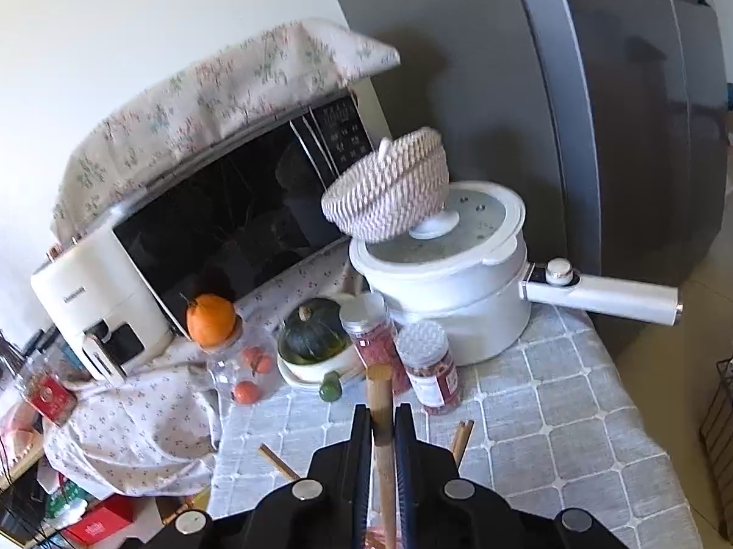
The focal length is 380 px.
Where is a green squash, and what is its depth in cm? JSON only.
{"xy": [313, 336], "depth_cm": 53.3}
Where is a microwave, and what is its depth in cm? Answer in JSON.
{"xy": [235, 214], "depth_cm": 55.3}
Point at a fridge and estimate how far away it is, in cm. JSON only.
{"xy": [560, 52], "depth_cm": 34.4}
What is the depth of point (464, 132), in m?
0.634
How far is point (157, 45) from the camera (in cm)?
55.2
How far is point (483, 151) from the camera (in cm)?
62.5
